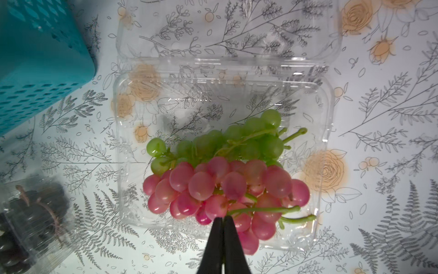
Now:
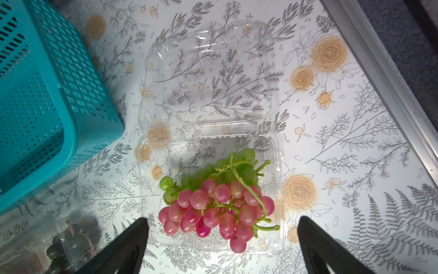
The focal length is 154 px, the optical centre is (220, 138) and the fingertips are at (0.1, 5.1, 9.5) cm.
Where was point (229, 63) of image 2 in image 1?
out of view
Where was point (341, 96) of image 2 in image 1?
[405, 48]
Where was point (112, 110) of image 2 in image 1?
[77, 38]
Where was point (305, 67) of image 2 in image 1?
[364, 0]
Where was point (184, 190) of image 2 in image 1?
[180, 162]
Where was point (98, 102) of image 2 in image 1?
[54, 18]
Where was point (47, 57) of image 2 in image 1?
out of view
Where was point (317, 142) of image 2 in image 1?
[360, 109]
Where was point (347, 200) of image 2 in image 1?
[382, 185]
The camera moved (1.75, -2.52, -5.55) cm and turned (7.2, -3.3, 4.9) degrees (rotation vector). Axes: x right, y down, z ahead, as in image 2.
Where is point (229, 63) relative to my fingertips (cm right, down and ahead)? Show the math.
Match in image 1: out of view, so can't triangulate
Estimated depth ~ 21.9 cm
Right of the camera ~ 1.2 cm
Down from the camera ~ -9.9 cm
Offset = (right, down, depth) - fingertips = (1.2, -9.9, 21.9) - (0.1, 5.1, 9.5) = (1.1, -15.0, 12.4) cm
Between the fingers? no
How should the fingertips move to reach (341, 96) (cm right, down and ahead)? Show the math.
Match in image 1: (405, 48)
Lens distortion: small
With the camera's turn undone = (405, 48) rotated by (-7.2, 3.3, -4.9) degrees = (406, 52)
Parallax in x = 406 - 341 = 65 px
Pixels from centre = 406 - 220 = 186 px
Depth = (focal length * move right - pixels from centre * move ahead) / parallax = (154 * 1.75 - 186 * (-5.55)) / 65 = (269.5 - (-1032.3)) / 65 = 1301.8 / 65 = 20.0 cm
Right of the camera ~ 15.7 cm
Down from the camera ~ -5.0 cm
Offset = (right, down, depth) - fingertips = (15.7, -5.0, 20.0) - (0.1, 5.1, 9.5) = (15.6, -10.1, 10.5) cm
Between the fingers? no
